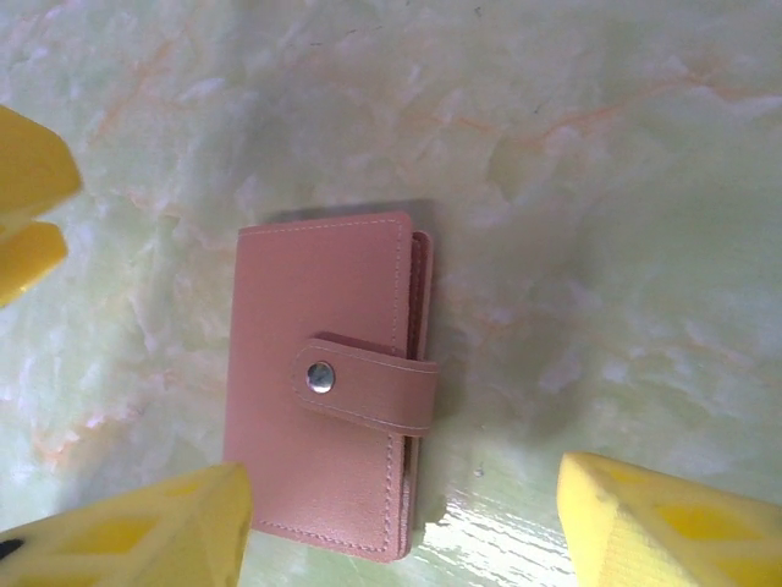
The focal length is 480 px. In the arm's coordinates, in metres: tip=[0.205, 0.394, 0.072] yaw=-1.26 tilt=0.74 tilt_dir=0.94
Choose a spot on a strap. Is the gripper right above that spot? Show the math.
Strap: at (373, 385)
Where the gripper would land: (495, 437)
Offset right in the image ~ -0.028 m
Offset up in the image ~ 0.016 m
Image right, in the arm's axes = (cos(yaw), sin(yaw)) = (cos(-1.26), sin(-1.26)) = (0.306, -0.952)
Image up, in the arm's axes = (-sin(yaw), cos(yaw)) = (0.952, 0.306)
Move = offset right * image right + offset up * image up = -0.028 * (0.306, -0.952) + 0.016 * (0.952, 0.306) = (0.007, 0.032) m
New position = tip + move = (0.205, 0.394) + (0.007, 0.032) = (0.212, 0.426) m
Distance to move = sqrt(0.007**2 + 0.032**2) = 0.033 m
Lined up (within 0.02 m)? 0.033 >= 0.02, so no
